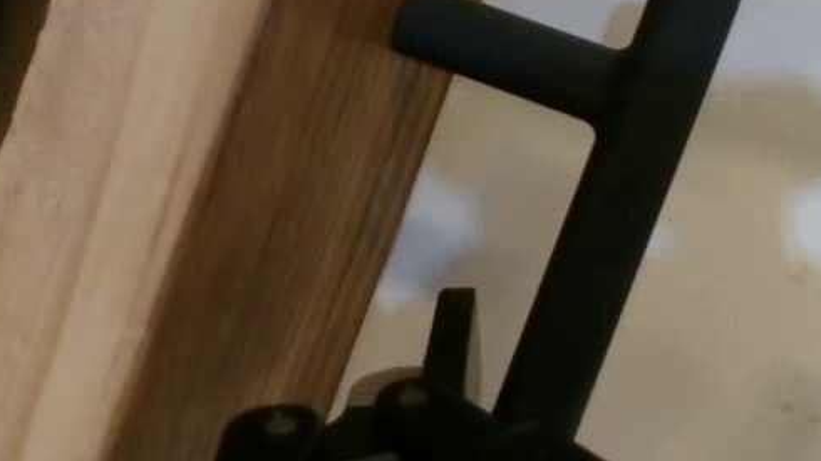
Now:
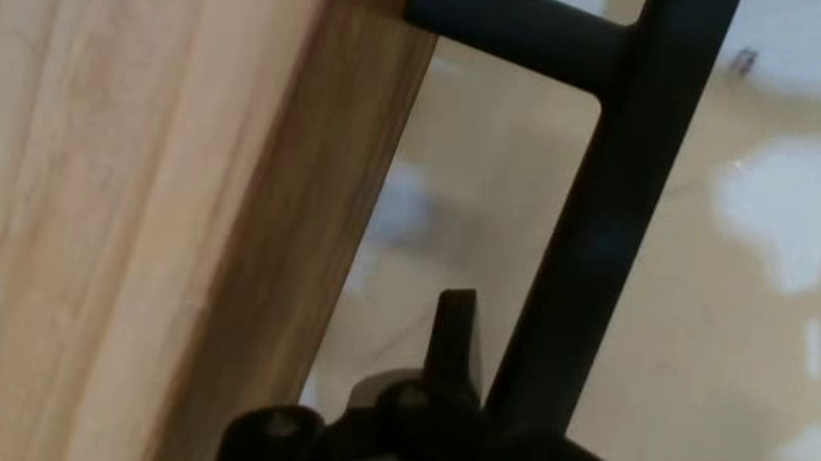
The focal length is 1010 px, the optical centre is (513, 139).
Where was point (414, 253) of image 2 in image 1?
out of view
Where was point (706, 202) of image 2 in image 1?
out of view
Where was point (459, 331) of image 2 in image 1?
on the gripper
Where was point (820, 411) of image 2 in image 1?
out of view
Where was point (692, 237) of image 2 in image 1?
out of view
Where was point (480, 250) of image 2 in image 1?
out of view
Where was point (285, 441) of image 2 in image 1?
on the gripper
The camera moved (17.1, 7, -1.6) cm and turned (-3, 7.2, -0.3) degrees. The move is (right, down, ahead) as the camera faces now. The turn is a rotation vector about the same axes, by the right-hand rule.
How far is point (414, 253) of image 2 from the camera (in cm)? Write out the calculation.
In image 1: out of view, so can't triangulate
Depth ~ 25.2 cm
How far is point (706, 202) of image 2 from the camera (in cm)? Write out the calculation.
In image 1: out of view, so can't triangulate
Depth ~ 24.8 cm
